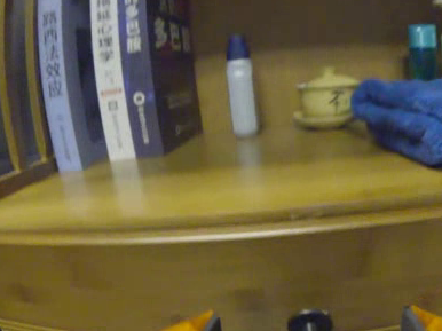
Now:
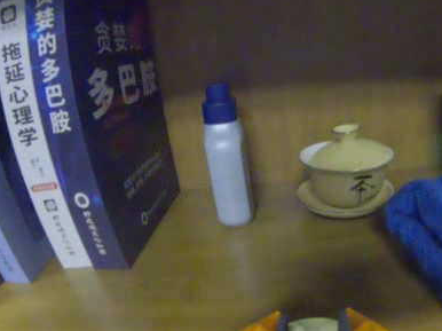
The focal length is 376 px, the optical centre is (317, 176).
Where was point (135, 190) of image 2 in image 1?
[174, 106]
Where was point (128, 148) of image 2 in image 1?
[172, 79]
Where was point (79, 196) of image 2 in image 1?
[138, 95]
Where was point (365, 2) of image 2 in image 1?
out of view
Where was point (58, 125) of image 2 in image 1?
[132, 47]
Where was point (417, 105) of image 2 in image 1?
[384, 63]
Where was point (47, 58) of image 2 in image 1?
[130, 5]
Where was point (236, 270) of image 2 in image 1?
[244, 149]
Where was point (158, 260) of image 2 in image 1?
[186, 151]
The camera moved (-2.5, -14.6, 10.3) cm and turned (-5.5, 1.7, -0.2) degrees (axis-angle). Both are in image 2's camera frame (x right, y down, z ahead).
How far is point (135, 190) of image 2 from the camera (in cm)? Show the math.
Same point in image 1: (174, 106)
Lens distortion: too large to triangulate
Estimated depth ≈ 29.3 cm
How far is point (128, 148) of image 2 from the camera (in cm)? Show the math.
Same point in image 1: (172, 79)
Lens distortion: too large to triangulate
Estimated depth ≈ 28.7 cm
